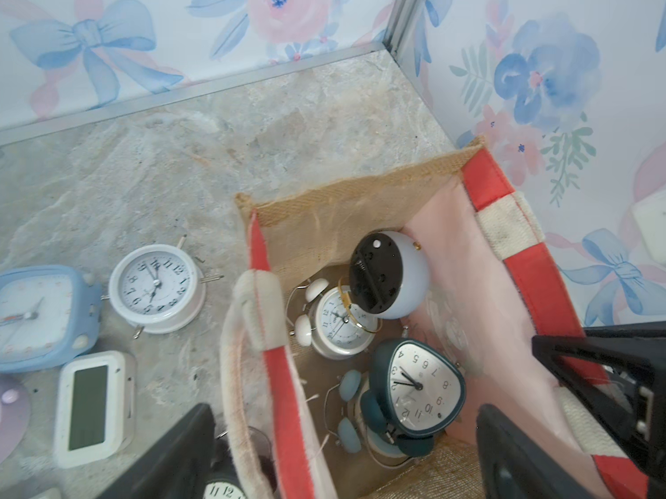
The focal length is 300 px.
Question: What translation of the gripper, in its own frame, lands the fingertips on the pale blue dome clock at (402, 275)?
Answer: Right 49 millimetres, down 65 millimetres and forward 181 millimetres.

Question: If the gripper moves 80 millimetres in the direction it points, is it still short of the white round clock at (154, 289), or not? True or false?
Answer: True.

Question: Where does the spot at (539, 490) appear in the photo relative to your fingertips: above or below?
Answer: Below.

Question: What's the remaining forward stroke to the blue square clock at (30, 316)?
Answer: About 162 millimetres.

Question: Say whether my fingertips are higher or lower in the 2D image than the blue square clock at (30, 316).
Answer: Lower.

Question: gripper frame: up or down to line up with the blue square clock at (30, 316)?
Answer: Down.

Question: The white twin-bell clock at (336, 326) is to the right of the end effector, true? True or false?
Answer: False.

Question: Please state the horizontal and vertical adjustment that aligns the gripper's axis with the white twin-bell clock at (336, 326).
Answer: Left 17 millimetres and down 149 millimetres.

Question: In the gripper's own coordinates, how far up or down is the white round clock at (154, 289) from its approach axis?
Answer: Down 92 millimetres.

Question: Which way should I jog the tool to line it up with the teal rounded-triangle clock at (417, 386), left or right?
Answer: Right.

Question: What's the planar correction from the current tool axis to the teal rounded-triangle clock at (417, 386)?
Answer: Right 64 millimetres and down 156 millimetres.

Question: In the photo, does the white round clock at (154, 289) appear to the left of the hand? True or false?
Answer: True.

